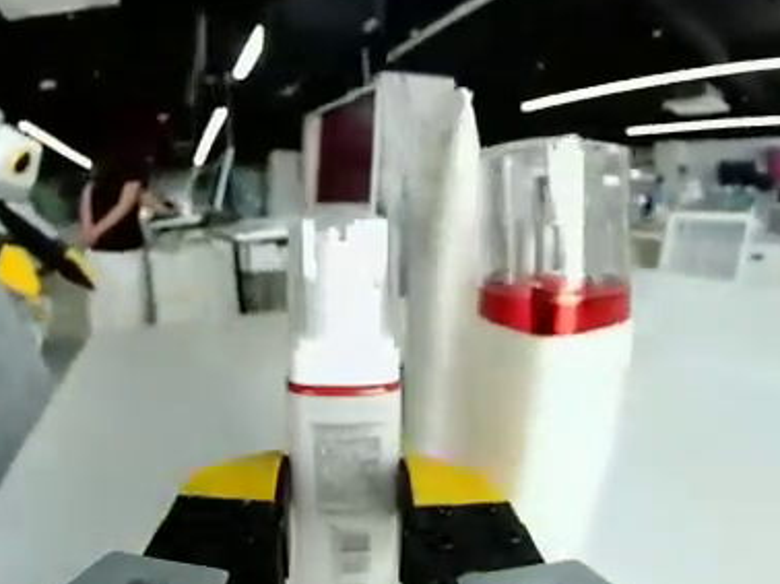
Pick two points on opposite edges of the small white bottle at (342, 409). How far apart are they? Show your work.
Real size ≈ 2.6 cm
Edges: (289, 409), (399, 409)
Size in the image = 399 − 289 = 110 px
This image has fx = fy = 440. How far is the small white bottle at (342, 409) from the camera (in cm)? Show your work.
Depth = focal length × real size / size in the image = 440 × 2.6 / 110 = 10.4 cm
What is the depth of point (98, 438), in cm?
25.4
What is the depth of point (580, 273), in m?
0.10
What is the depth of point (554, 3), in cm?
305.5
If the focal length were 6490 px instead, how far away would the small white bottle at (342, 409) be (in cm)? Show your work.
Depth = focal length × real size / size in the image = 6490 × 2.6 / 110 = 153.4 cm
